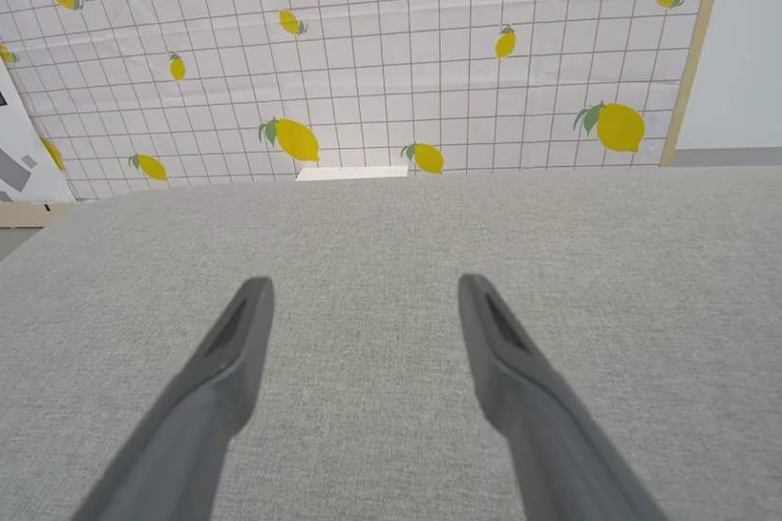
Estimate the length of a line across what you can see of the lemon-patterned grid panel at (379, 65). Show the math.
Physical size ≈ 125.5 cm
Edge pixels: (7, 65), (687, 65)
Size in pixels = 687 - 7 = 680 px
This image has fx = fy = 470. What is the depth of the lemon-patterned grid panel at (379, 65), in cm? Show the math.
Distance from the camera = focal length * physical size / size in pixels = 470 * 125.5 / 680 = 86.7 cm
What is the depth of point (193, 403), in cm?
7.2
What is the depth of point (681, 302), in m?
0.229
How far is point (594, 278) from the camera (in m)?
0.252
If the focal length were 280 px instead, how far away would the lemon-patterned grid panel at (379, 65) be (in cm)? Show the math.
Distance from the camera = focal length * physical size / size in pixels = 280 * 125.5 / 680 = 51.7 cm
